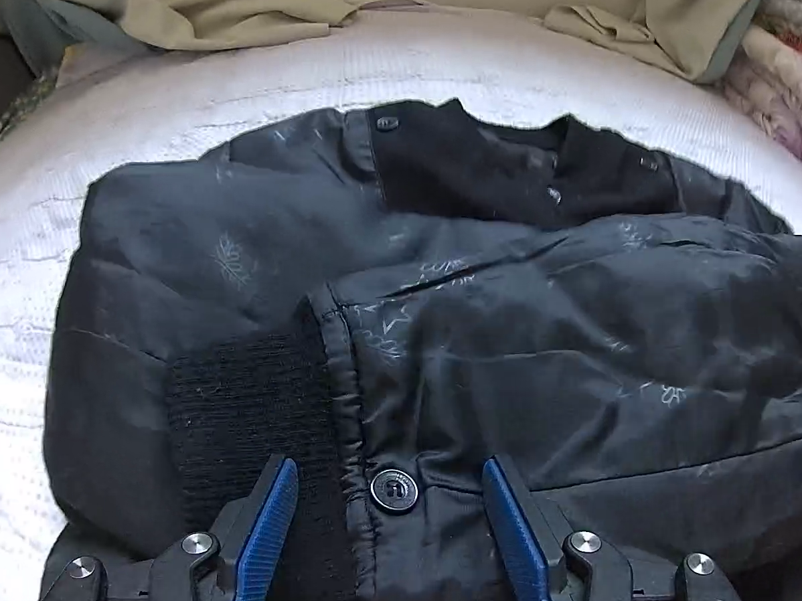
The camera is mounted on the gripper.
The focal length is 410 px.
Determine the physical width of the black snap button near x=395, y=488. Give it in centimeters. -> Maybe 1.2cm.
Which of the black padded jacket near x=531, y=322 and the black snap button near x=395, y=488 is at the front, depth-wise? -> The black snap button is nearer the lens.
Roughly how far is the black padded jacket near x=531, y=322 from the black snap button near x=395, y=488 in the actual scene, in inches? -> Straight line: 2.6in.
